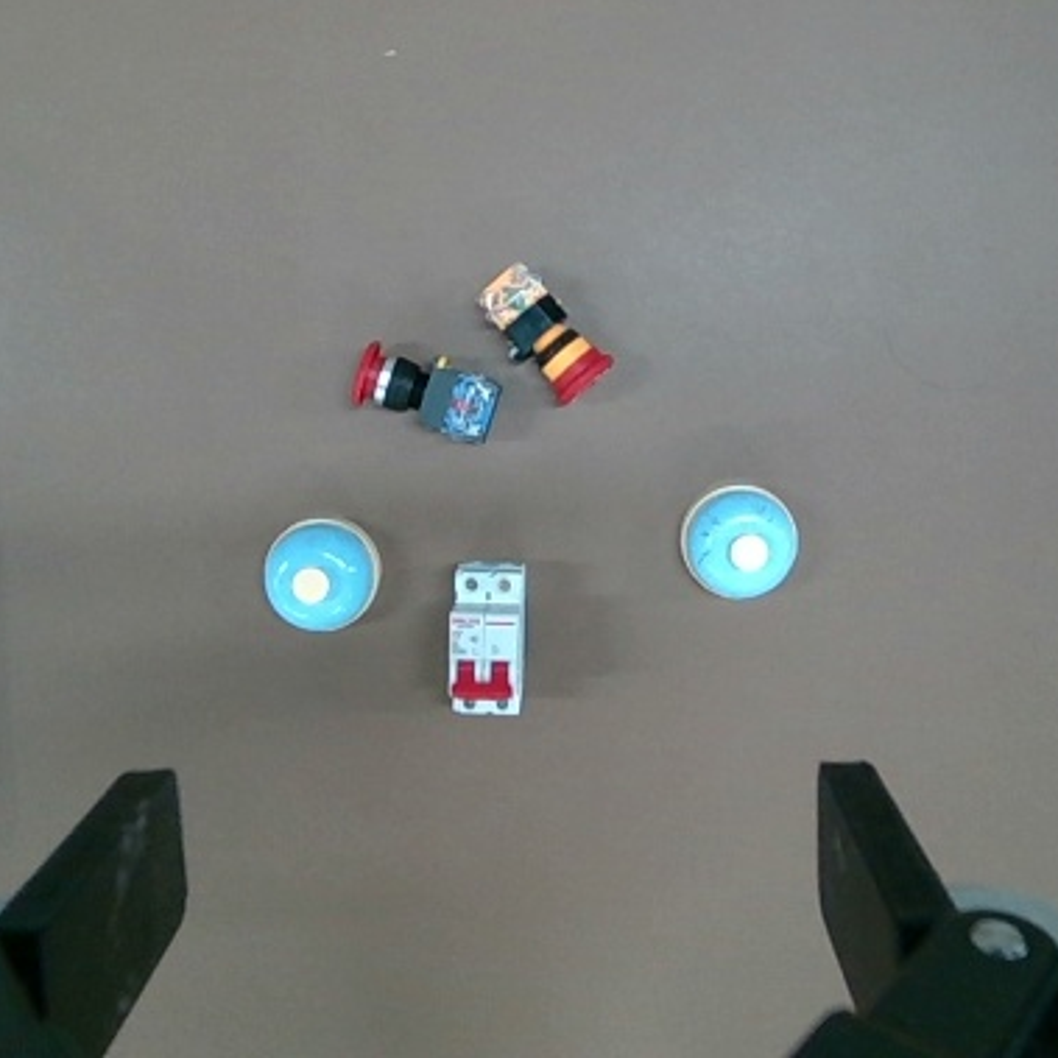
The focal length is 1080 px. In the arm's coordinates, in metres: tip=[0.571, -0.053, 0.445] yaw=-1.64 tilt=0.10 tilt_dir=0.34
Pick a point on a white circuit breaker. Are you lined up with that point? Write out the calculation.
White circuit breaker: at (487, 640)
Where the gripper would land: (577, 481)
Offset right in the image ≈ -0.046 m
Offset up in the image ≈ -0.075 m
Image right, in the arm's axes = (cos(yaw), sin(yaw)) = (cos(-1.64), sin(-1.64)) = (-0.069, -0.998)
Image up, in the arm's axes = (-sin(yaw), cos(yaw)) = (0.998, -0.069)
Move = offset right · image right + offset up · image up = -0.046 · (-0.069, -0.998) + (-0.075) · (0.998, -0.069) = (-0.072, 0.051) m
Goal = tip + move = (0.571, -0.053) + (-0.072, 0.051) = (0.499, -0.002) m
Length of the move = √((-0.072)² + 0.051²) = 0.088 m
Lined up (within 0.02 m)? 0.088 ≥ 0.02, so no
